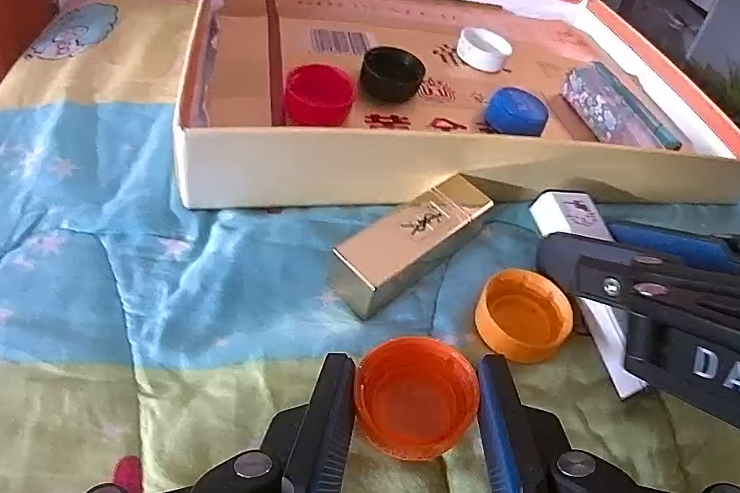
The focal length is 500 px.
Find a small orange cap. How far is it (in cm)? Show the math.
Pixel: (520, 314)
Endpoints: (482, 292), (564, 340)
Span in the image = sqrt((564 - 482)^2 + (340 - 292)^2) = 95 px
True span: about 3.0 cm
Distance = focal length * true span / span in the image = 500 * 3.0 / 95 = 15.8 cm
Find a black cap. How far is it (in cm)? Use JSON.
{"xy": [389, 71], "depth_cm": 23.1}
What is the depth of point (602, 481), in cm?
6.9
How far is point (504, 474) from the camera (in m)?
0.078
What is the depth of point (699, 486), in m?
0.131
